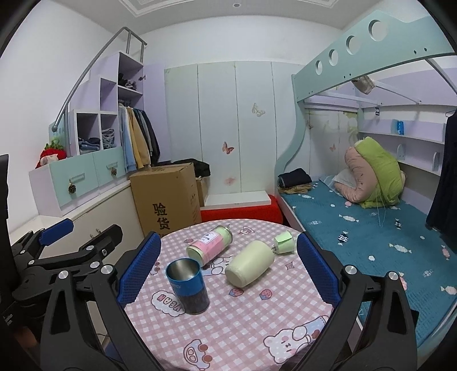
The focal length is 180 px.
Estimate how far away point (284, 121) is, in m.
1.731
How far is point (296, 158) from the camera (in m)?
1.827
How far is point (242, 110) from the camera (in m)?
1.709
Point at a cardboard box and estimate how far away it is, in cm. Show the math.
Pixel: (202, 182)
Opposite edges: (202, 177), (202, 207)
Size in the image = 207 - 177 = 30 px
Actual size ~ 28.3 cm
Distance = focal length * actual size / size in the image = 180 * 28.3 / 30 = 169.8 cm
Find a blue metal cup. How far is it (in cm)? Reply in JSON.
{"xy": [183, 272], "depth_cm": 30.1}
